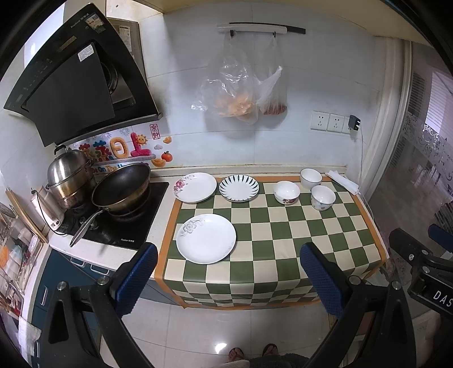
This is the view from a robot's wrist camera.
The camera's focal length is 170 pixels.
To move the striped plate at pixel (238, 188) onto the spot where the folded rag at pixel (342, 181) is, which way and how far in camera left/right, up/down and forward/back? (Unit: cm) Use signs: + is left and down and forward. -54.5, -3.9, -2.9
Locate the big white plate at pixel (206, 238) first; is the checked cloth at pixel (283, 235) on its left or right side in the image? right
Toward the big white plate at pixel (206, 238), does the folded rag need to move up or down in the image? down
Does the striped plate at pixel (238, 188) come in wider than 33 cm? no
